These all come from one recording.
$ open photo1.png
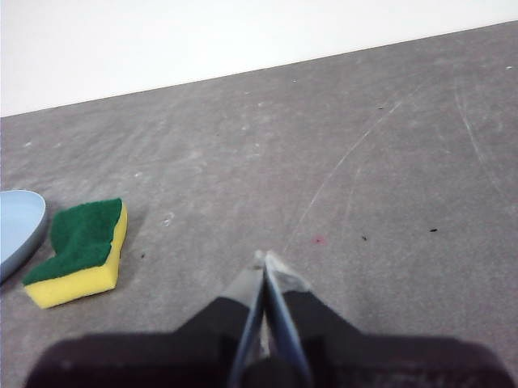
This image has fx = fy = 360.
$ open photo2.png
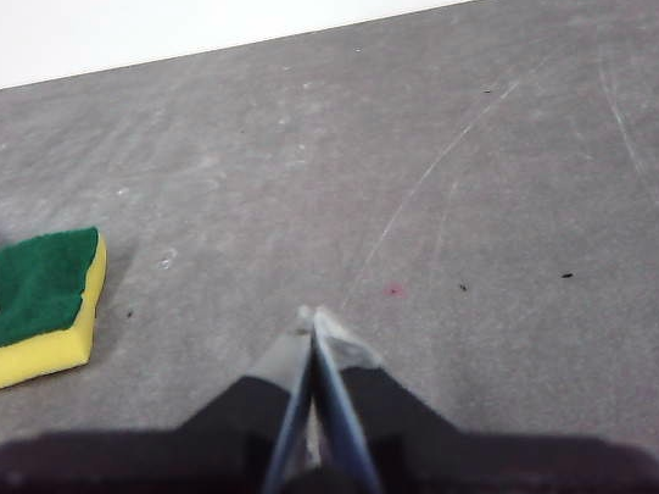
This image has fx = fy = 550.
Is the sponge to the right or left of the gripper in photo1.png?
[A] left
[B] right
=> [A] left
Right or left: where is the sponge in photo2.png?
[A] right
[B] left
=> [B] left
